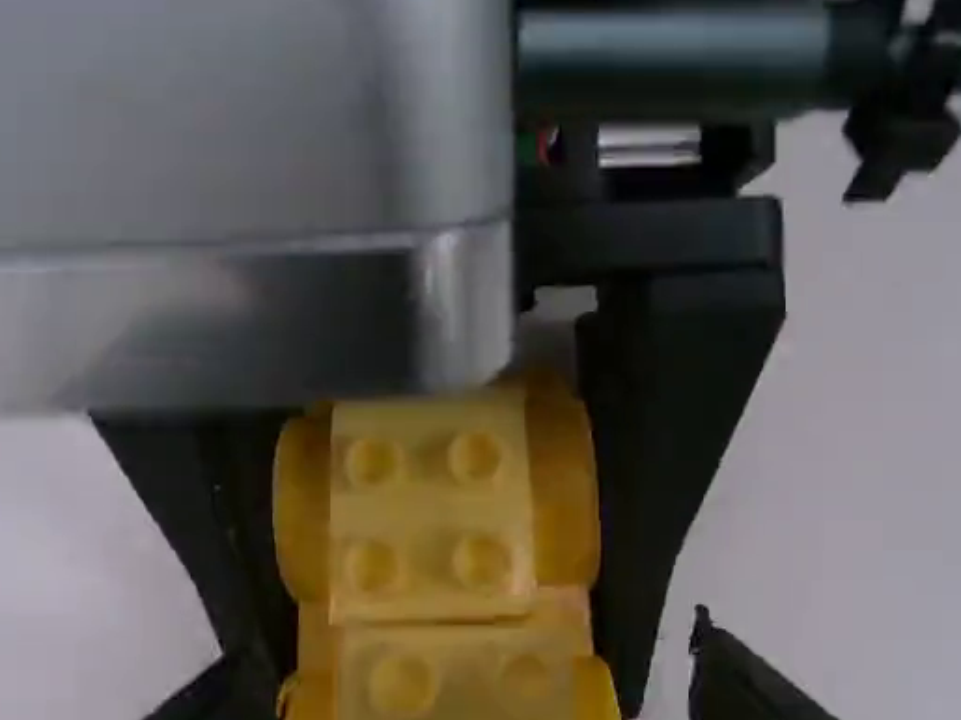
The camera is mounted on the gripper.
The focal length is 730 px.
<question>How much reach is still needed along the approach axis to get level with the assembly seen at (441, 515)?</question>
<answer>0.016 m</answer>
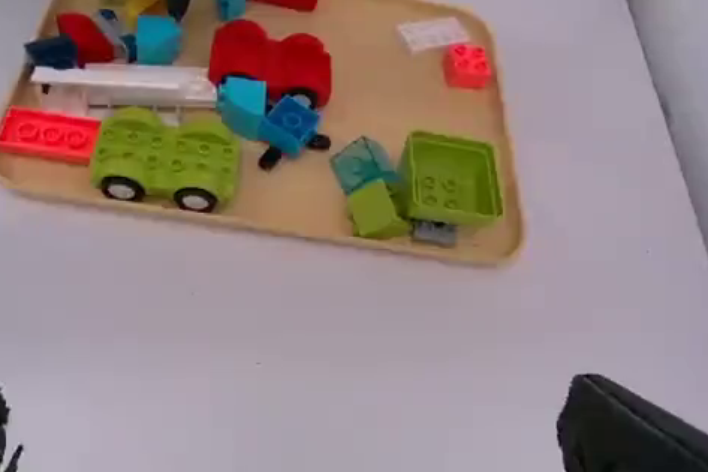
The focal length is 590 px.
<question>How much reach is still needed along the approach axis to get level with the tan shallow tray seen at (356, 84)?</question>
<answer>0.411 m</answer>
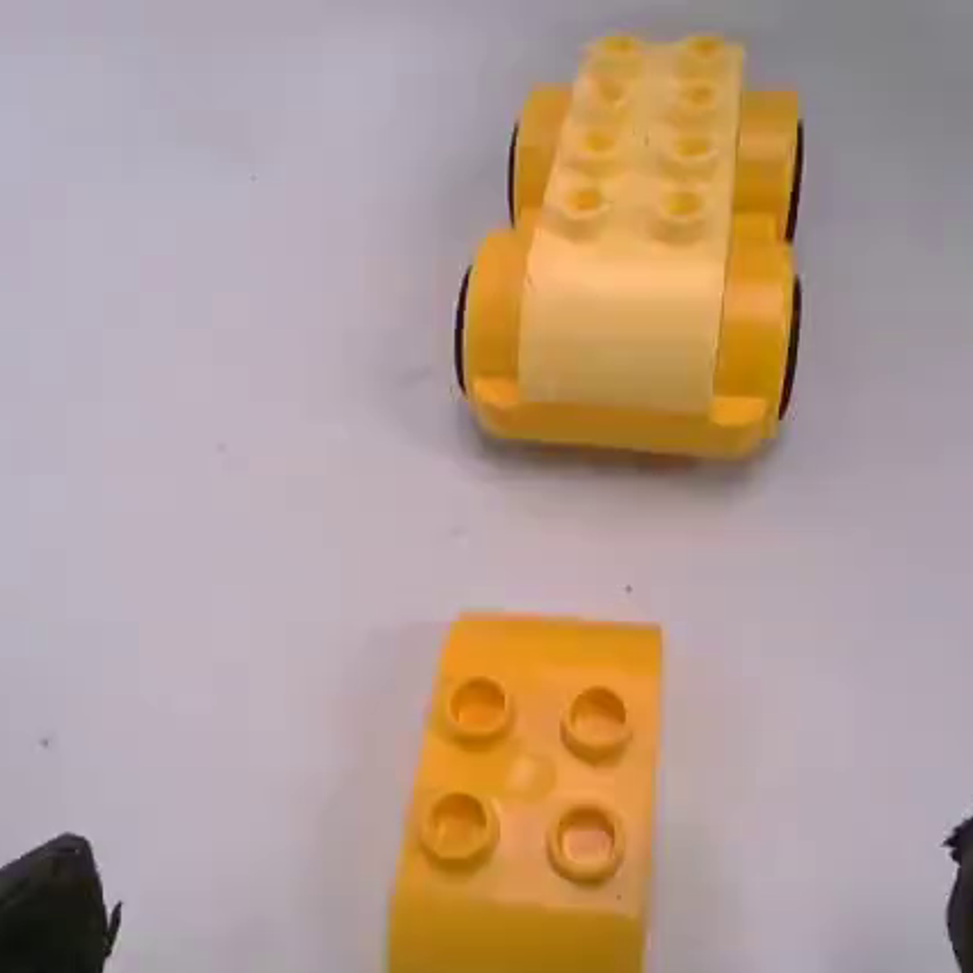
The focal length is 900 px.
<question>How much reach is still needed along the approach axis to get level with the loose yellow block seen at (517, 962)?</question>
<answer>0.005 m</answer>
